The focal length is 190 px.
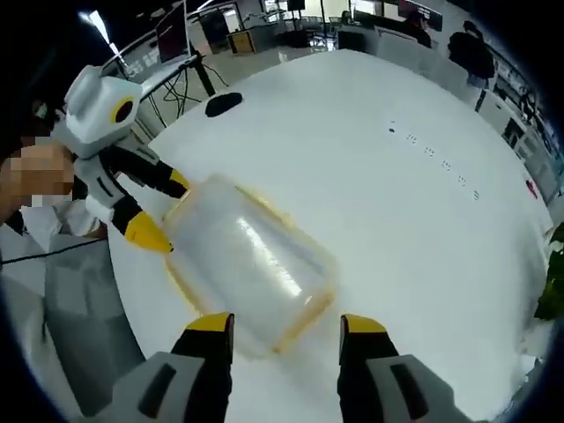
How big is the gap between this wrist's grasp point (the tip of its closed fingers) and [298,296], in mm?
73

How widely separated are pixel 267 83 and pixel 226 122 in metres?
0.21

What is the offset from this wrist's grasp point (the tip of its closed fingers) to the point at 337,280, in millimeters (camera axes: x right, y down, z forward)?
(51, 7, 69)

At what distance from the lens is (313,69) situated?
1.437ft

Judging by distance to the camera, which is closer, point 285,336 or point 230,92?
point 285,336

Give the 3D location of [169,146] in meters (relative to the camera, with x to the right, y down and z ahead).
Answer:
(-0.280, -0.195, 0.367)

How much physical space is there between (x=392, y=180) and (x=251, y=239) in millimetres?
219

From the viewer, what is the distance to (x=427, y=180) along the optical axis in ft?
0.74

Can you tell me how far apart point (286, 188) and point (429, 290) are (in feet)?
0.78

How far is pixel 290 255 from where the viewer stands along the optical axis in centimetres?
21.7

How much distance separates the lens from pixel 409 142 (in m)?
0.26

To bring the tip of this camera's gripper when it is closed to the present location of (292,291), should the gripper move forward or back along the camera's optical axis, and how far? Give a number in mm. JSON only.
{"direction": "forward", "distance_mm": 72}

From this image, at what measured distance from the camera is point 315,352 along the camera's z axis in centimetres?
16.7

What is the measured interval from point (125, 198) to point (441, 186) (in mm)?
411

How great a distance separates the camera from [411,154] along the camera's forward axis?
25.0 cm

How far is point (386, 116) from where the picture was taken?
11.67 inches

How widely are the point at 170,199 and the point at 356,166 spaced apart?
0.32m

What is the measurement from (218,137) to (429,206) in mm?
398

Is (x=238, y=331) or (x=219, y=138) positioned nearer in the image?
(x=238, y=331)

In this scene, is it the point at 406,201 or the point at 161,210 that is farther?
the point at 161,210

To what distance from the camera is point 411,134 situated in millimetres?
269

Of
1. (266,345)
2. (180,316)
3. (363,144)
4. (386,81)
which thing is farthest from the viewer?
(386,81)

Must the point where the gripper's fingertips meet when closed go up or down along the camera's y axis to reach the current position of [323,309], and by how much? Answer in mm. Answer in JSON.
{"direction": "down", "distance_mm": 38}

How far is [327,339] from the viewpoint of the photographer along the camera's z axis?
0.17m

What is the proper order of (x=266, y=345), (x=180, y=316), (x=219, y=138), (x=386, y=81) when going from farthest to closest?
(x=386, y=81) > (x=219, y=138) > (x=180, y=316) > (x=266, y=345)

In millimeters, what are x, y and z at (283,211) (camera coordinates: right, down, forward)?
(0, -17, 242)

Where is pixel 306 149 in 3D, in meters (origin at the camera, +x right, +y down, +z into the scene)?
(0.038, -0.123, 0.281)
